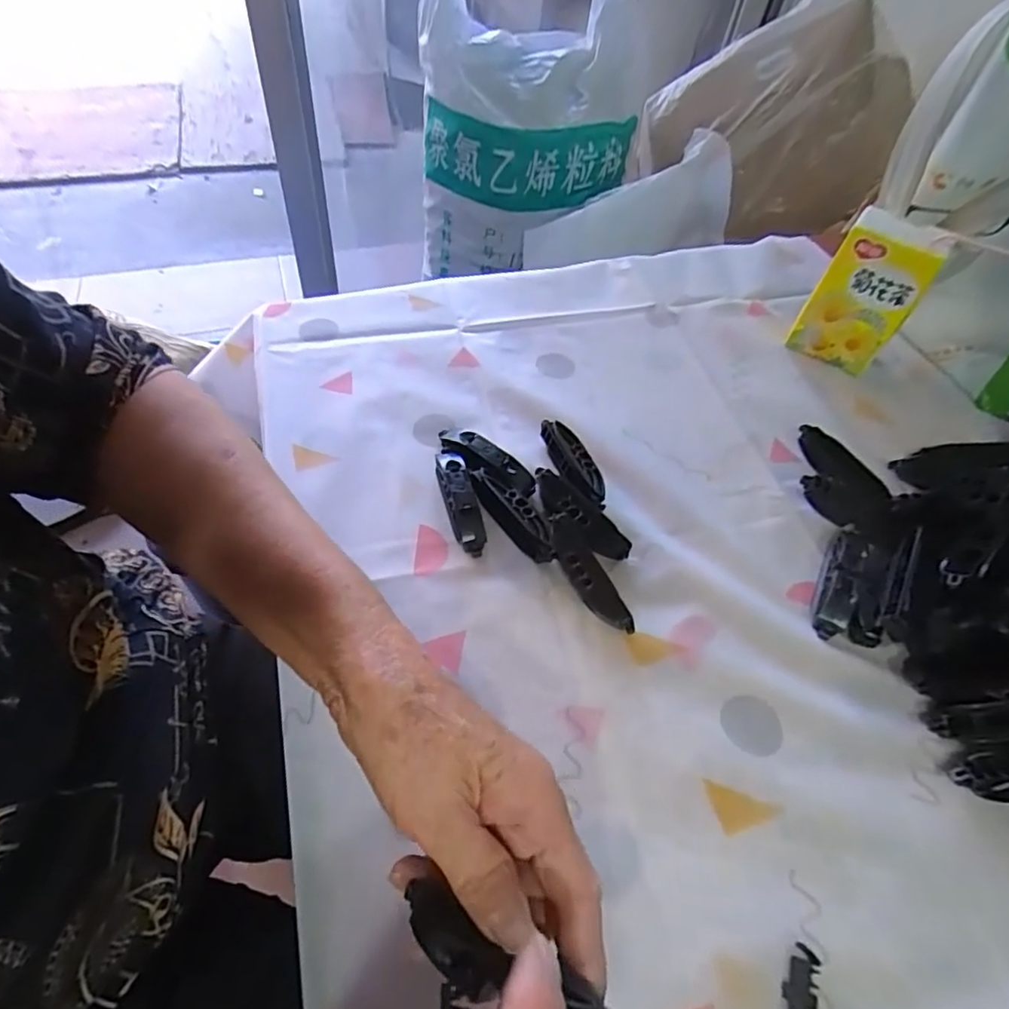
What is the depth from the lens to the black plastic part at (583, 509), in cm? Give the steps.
Opposite edges: (536, 481), (629, 553)
Real size across the view ≈ 7.6 cm
Size in pixels = √((629 - 536)² + (553 - 481)²) = 118 px
Focal length ≈ 590 px
Distance = focal length × real size / size in pixels = 590 × 7.6 / 118 = 38.0 cm
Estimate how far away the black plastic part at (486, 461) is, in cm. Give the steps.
Opposite edges: (441, 432), (534, 492)
Real size across the view ≈ 7.7 cm
Size in pixels = √((534 - 441)² + (492 - 432)²) = 111 px
Distance = focal length × real size / size in pixels = 590 × 7.7 / 111 = 40.9 cm
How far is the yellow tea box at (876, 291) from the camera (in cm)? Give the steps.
Opposite edges: (911, 223), (826, 362)
Real size across the view ≈ 12.8 cm
Size in pixels = √((911 - 826)² + (362 - 223)²) = 163 px
Distance = focal length × real size / size in pixels = 590 × 12.8 / 163 = 46.3 cm
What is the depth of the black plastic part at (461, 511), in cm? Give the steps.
Opposite edges: (445, 452), (478, 557)
Real size across the view ≈ 7.2 cm
Size in pixels = √((478 - 445)² + (557 - 452)²) = 110 px
Distance = focal length × real size / size in pixels = 590 × 7.2 / 110 = 38.6 cm
